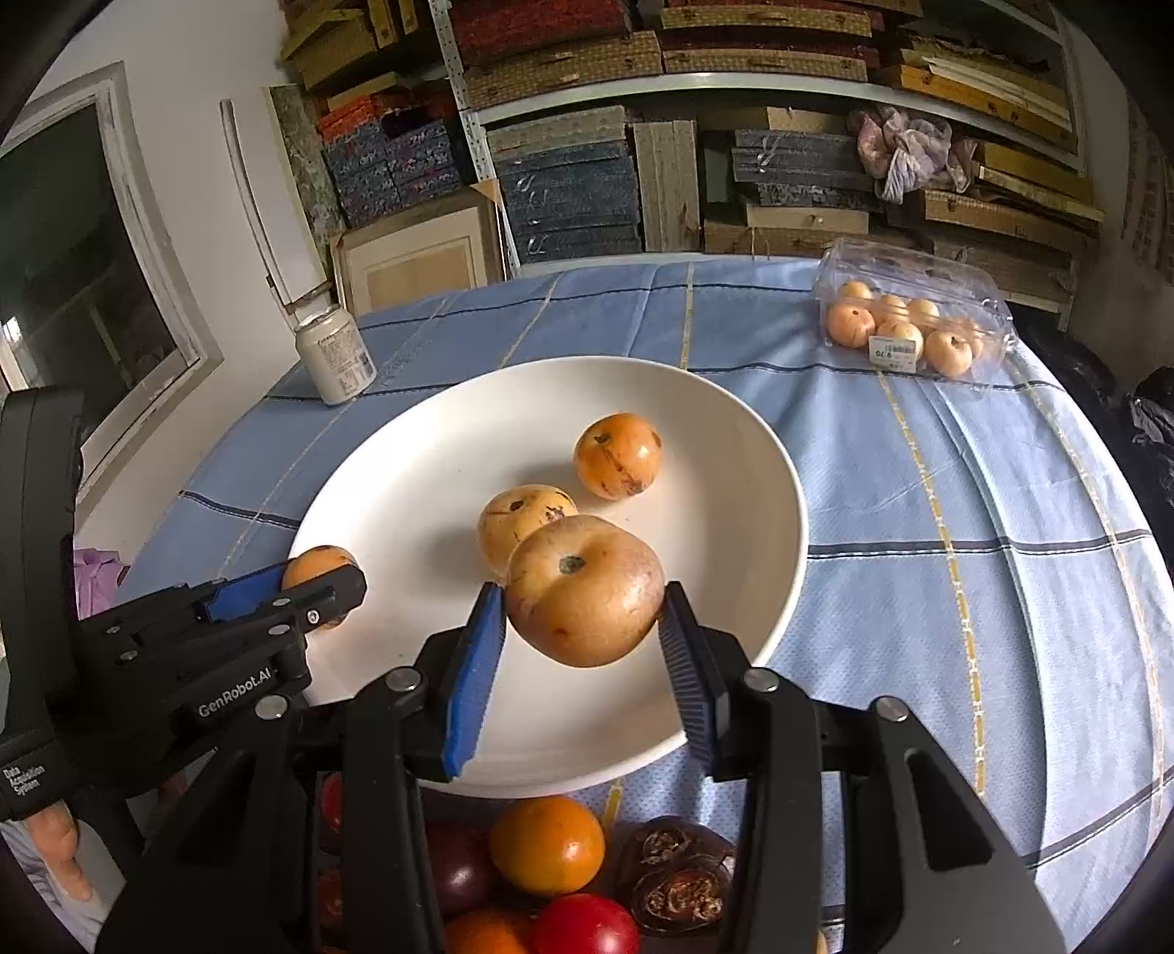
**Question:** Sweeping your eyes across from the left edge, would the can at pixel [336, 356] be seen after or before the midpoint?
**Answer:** before

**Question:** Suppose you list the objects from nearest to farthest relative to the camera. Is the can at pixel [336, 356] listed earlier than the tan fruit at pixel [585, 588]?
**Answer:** no

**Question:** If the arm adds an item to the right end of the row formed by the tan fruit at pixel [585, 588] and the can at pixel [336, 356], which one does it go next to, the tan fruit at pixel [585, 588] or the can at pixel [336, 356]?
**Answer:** the tan fruit

